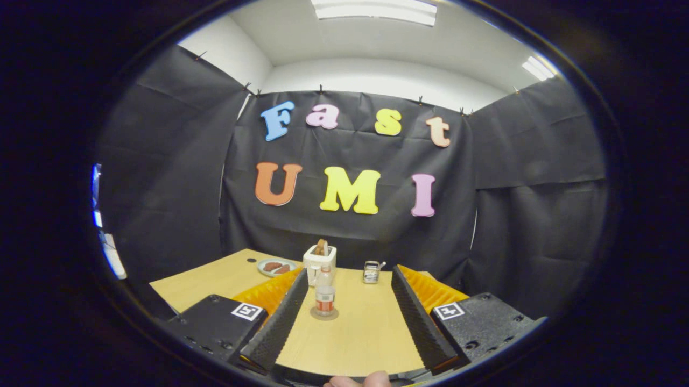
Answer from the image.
farther target (the plate near (276, 266), the white toaster near (320, 258)): the plate
the spot at (307, 81) observed depth: 1233 mm
depth of the spot at (278, 247): 982 mm
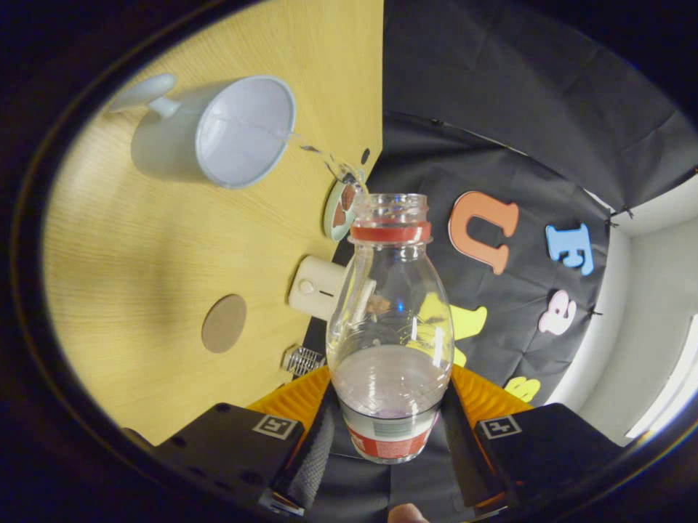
farther target (the knob near (310, 288), the spot at (379, 232)): the knob near (310, 288)
the round brown coaster near (223, 323) observed depth: 363 mm
depth of the spot at (390, 236): 85 mm
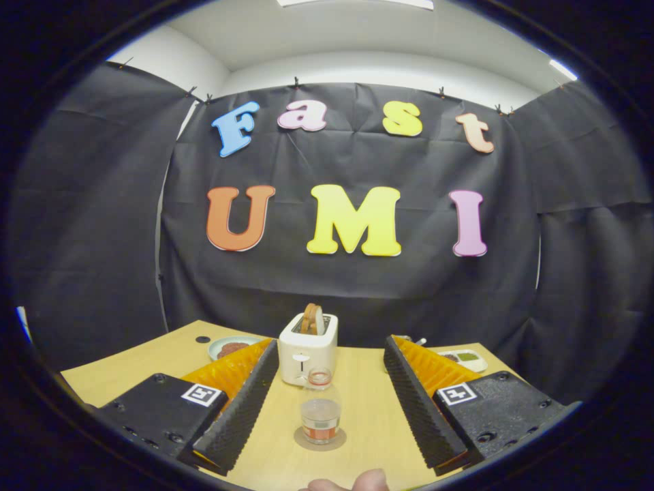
farther target (the plate near (223, 348), the table near (365, 410)): the plate
the small tray near (466, 360) observed depth: 488 mm
depth of the spot at (193, 293): 849 mm
